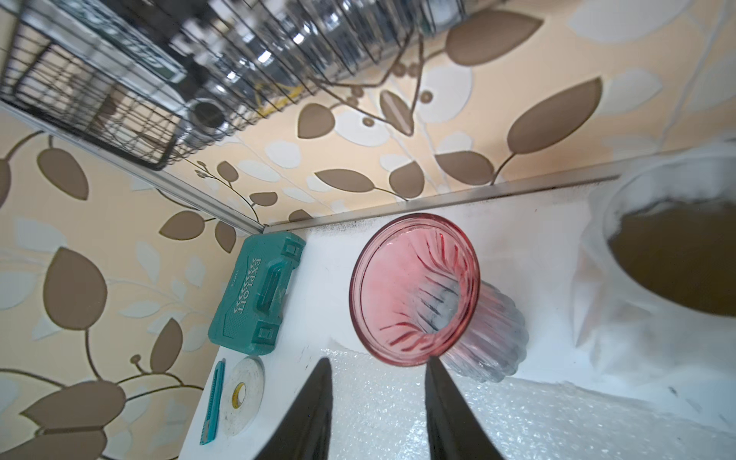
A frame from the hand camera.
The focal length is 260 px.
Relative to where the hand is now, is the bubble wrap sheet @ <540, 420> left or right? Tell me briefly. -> Should be right.
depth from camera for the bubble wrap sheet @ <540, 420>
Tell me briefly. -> The depth is 266 mm.
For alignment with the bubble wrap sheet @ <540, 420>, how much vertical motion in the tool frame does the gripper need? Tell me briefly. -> Roughly 199 mm down.
